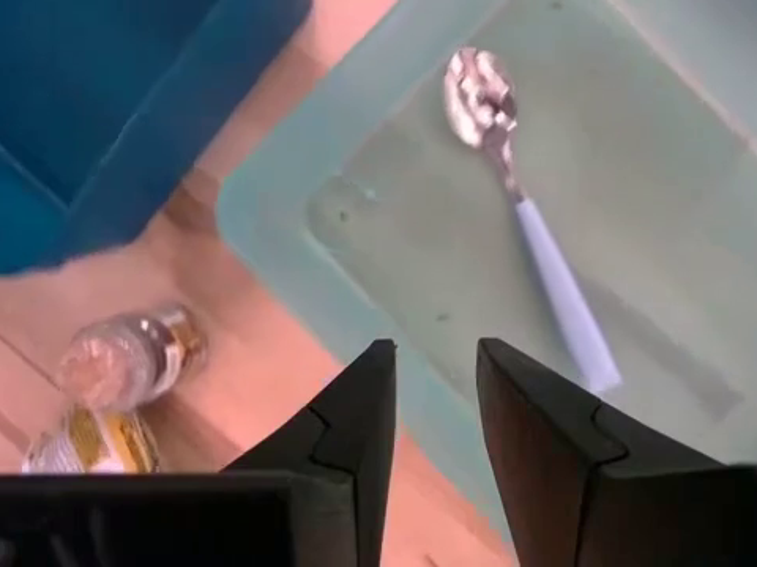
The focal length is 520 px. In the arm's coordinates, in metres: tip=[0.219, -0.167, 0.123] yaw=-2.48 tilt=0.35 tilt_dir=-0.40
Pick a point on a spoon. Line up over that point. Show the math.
Spoon: at (475, 81)
Going straight down, the gripper lands at: (471, 306)
Error right in the image ≈ 0.001 m
Error up in the image ≈ 0.098 m
Image right, in the arm's axes = (cos(yaw), sin(yaw)) = (cos(-2.48), sin(-2.48)) = (-0.789, -0.614)
Image up, in the arm's axes = (-sin(yaw), cos(yaw)) = (0.614, -0.789)
Move = error right * image right + error up * image up = 0.001 * (-0.789, -0.614) + 0.098 * (0.614, -0.789) = (0.059, -0.078) m
New position = tip + move = (0.219, -0.167) + (0.059, -0.078) = (0.278, -0.245) m
Distance to move = sqrt(0.059^2 + (-0.078)^2) = 0.098 m
Lined up already (within 0.02 m)? 0.098 >= 0.02, so no
